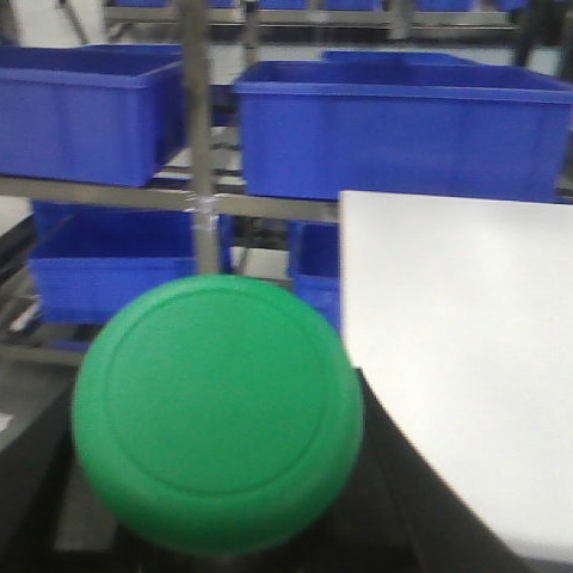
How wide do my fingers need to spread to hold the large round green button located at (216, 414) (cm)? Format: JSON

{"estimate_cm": 3.8}

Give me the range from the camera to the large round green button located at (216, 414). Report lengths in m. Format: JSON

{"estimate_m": 0.076}

